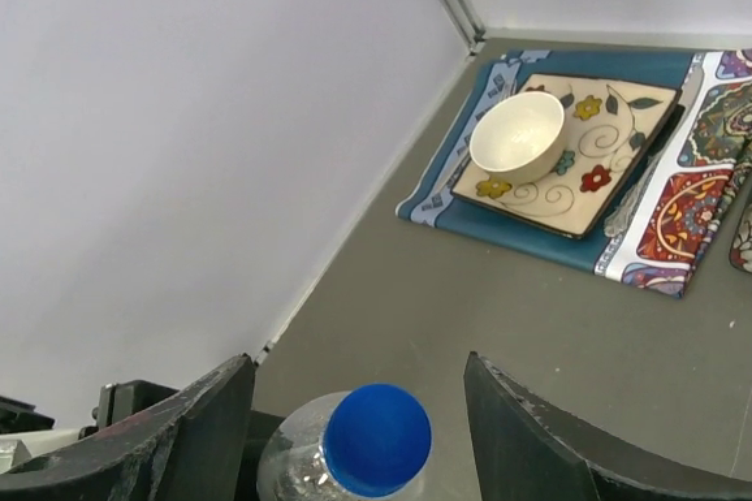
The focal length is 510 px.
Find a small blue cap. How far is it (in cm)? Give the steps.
Location: (379, 435)
Edges: (337, 479), (417, 400)
Size in the image = sqrt((417 - 337)^2 + (479 - 400)^2) = 112 px
Actual size ≈ 3.1 cm
Depth = focal length * actual size / size in the image = 510 * 3.1 / 112 = 14.1 cm
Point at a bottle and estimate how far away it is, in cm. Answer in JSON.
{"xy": [341, 466], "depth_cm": 13.7}
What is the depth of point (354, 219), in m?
0.852
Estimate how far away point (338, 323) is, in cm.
74.4
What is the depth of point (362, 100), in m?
0.813
